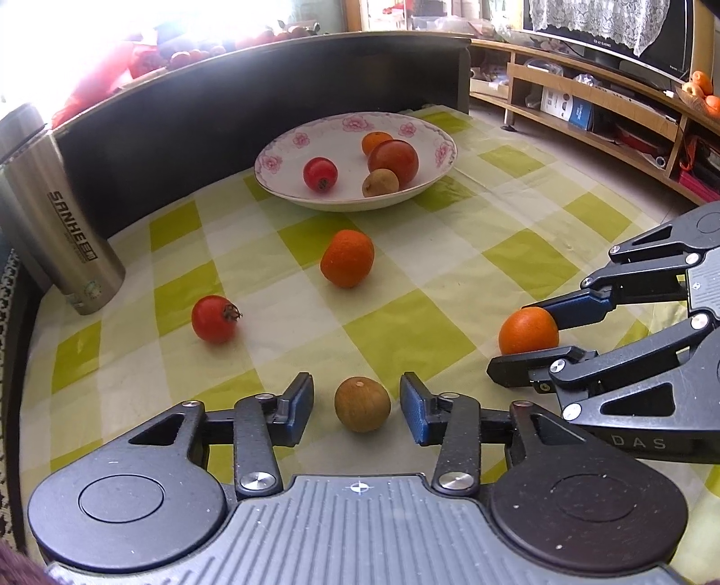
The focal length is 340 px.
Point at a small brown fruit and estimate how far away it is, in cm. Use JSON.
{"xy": [362, 404], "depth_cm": 13.4}
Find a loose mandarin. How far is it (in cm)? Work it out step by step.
Pixel: (347, 258)
Edge pixels: (334, 285), (363, 233)
Apparent size = sqrt((363 - 334)**2 + (285 - 233)**2) = 60 px
Physical size ~ 3.6 cm
Depth = focal length * physical size / apparent size = 340 * 3.6 / 60 = 20.4 cm
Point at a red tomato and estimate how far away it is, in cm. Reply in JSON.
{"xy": [213, 318], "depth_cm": 17.8}
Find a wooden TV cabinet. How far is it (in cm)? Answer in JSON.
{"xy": [607, 104], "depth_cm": 71.1}
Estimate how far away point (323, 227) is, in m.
0.258
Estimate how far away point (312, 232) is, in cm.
25.6
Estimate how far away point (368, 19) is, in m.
1.717
